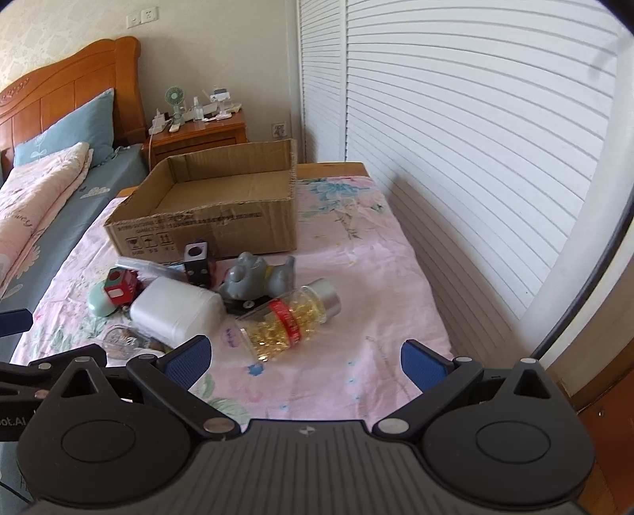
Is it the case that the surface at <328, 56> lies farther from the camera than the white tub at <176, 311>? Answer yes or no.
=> yes
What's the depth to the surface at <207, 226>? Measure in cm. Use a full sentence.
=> The depth of the surface at <207, 226> is 33 cm.
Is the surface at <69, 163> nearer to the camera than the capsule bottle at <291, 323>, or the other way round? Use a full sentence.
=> Of the capsule bottle at <291, 323> and the surface at <69, 163>, the one in front from the camera's view is the capsule bottle at <291, 323>.
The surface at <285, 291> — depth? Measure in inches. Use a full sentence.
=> The surface at <285, 291> lies at roughly 11 in from the camera.
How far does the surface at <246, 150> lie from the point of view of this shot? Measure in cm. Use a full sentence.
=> The camera is separated from the surface at <246, 150> by 50 cm.
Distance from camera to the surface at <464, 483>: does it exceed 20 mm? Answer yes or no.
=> yes
